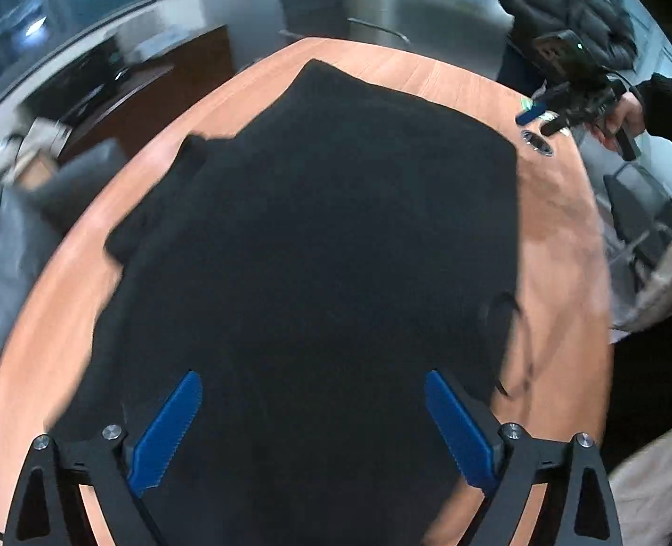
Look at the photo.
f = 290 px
[request] closer to camera: pixel column 339, row 124 or the black garment at column 327, row 243? Return JSON.
[reply] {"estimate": "black garment at column 327, row 243"}
[request] From the camera, how far is pixel column 490, row 183 (inches)? Return JSON.
[reply] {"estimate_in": 11.6}
[request] how far the small round metal insert at column 537, row 142 from the round wooden table at column 558, row 224
[inches] Return JSON.
[reply] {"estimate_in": 7.6}
[request] is the round wooden table at column 558, row 224 further away than 5 in from cam
Return JSON.
[reply] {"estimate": true}
[request] Camera distance of pixel column 262, row 481 (inches)? Return JSON.
[reply] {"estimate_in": 6.1}
